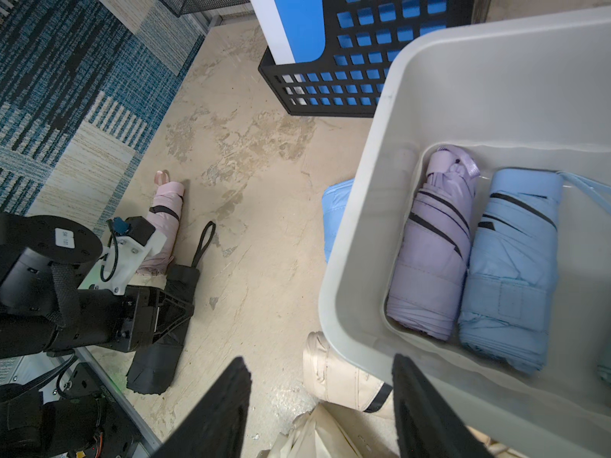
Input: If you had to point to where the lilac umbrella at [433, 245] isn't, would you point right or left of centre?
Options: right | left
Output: left
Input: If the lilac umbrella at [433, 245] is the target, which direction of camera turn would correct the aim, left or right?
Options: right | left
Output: right
